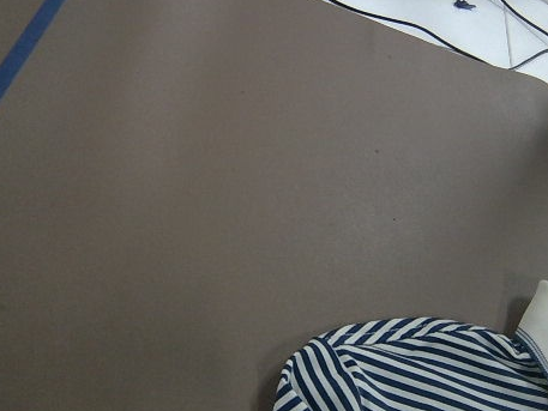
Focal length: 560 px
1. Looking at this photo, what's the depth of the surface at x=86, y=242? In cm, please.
26 cm
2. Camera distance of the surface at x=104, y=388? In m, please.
0.23 m
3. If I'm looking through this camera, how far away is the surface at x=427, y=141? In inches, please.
14 in
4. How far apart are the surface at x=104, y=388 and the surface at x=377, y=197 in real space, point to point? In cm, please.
18 cm
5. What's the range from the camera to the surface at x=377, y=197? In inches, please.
13 in
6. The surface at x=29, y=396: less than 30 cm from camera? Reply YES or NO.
YES
